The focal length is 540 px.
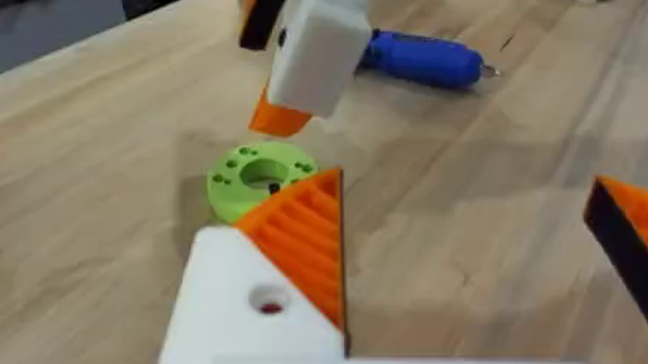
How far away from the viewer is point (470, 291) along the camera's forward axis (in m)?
0.363

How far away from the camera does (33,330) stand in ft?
1.122

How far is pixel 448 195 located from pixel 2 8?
136.7 centimetres

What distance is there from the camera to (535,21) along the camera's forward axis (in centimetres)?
70.3

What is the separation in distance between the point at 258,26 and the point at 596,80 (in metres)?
0.406

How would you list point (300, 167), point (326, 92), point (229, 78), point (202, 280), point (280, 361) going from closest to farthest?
point (280, 361), point (202, 280), point (326, 92), point (300, 167), point (229, 78)

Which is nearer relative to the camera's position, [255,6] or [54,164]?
[255,6]

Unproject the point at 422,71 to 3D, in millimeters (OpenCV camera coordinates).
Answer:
(102, -114, 555)

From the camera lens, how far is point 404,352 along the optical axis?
328 millimetres

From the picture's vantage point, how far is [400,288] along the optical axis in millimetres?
365

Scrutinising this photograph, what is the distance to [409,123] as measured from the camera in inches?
20.41

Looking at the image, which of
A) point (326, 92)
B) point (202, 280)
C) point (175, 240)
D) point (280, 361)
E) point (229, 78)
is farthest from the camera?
point (229, 78)

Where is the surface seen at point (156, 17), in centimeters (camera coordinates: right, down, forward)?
(-21.6, -21.3, 70.5)

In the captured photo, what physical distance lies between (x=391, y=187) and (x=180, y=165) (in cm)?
18.0

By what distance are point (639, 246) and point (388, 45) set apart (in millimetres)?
440

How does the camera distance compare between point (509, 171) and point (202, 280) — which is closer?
point (202, 280)

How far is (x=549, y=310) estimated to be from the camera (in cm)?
35.1

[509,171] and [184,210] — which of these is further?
[509,171]

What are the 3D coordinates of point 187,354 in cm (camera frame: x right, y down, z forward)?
(-3.2, 4.1, 13.1)

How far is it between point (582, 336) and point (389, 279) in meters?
0.124

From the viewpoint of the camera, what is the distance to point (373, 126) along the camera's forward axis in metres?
0.514

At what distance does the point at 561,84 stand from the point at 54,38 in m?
1.357

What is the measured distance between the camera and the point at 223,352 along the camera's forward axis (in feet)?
0.429
